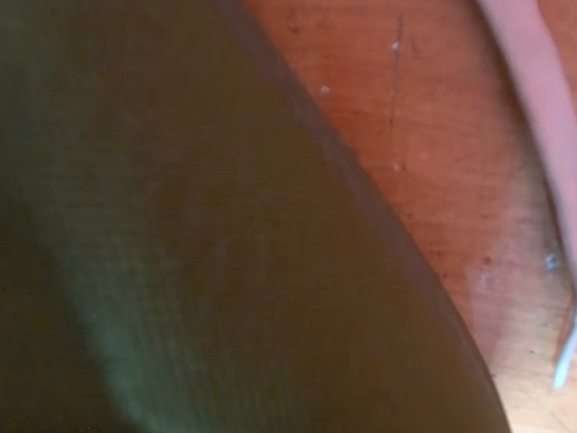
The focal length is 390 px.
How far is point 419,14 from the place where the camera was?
2.84 inches

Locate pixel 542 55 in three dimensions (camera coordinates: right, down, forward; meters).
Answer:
(0.047, -0.028, 0.070)

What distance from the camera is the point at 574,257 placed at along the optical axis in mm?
87

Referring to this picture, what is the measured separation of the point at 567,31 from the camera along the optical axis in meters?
0.068

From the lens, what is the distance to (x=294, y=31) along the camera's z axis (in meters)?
0.078

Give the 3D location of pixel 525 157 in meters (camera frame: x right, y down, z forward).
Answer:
(0.049, -0.012, 0.080)

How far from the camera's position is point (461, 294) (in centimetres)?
9.7

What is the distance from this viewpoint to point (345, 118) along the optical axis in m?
0.084

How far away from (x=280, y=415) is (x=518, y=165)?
0.065m

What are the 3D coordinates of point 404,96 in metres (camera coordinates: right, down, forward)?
(0.024, -0.023, 0.079)

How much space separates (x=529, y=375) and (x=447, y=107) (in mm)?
72

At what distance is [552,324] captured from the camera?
9.6cm

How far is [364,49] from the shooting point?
0.252 feet

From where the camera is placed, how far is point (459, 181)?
85 mm
